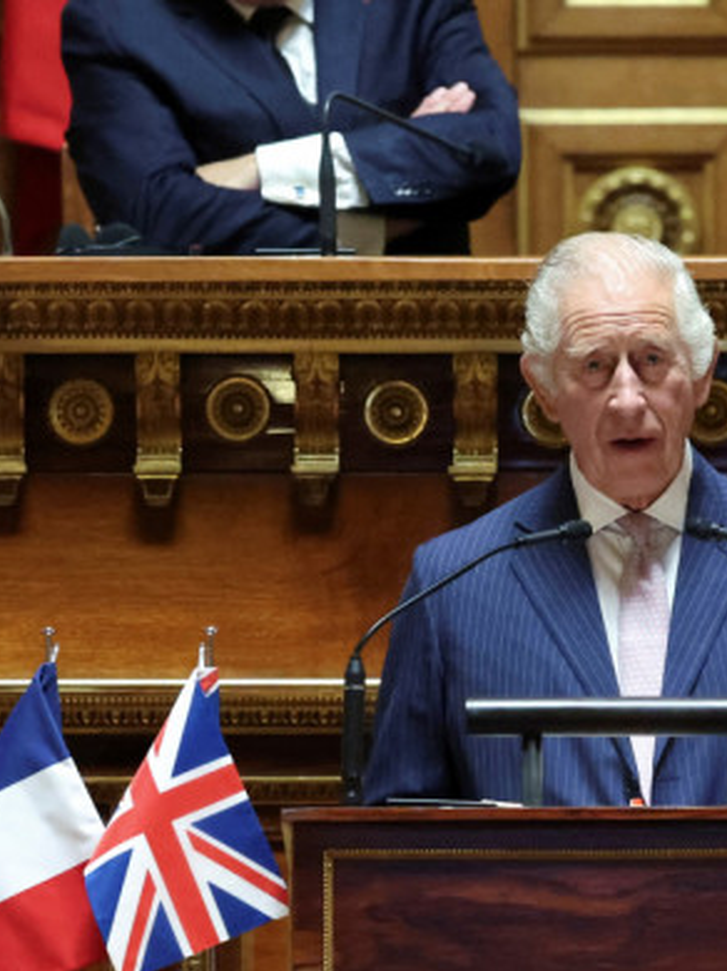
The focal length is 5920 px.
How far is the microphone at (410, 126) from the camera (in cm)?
923.4
